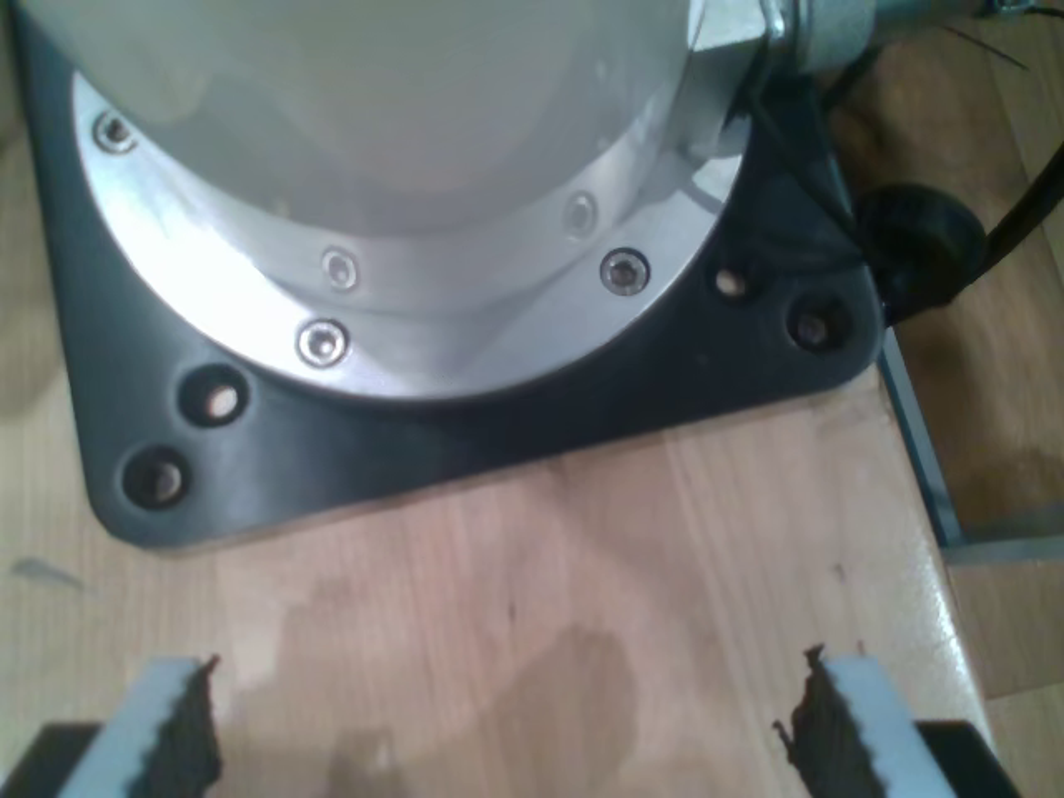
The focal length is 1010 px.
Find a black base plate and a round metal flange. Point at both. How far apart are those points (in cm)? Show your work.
Black base plate: at (305, 453), depth: about 18.6 cm
Round metal flange: at (256, 278), depth: about 17.9 cm
Gap in the image plane: about 3.2 cm
Depth gap = 18.6 - 17.9 = 0.7 cm
Distance = sqrt(gap in the image plane^2 + depth gap^2) = sqrt(3.2^2 + 0.7^2) = 3.3 cm
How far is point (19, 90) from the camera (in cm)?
20.0
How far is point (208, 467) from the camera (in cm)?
18.4
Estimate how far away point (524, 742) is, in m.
0.18
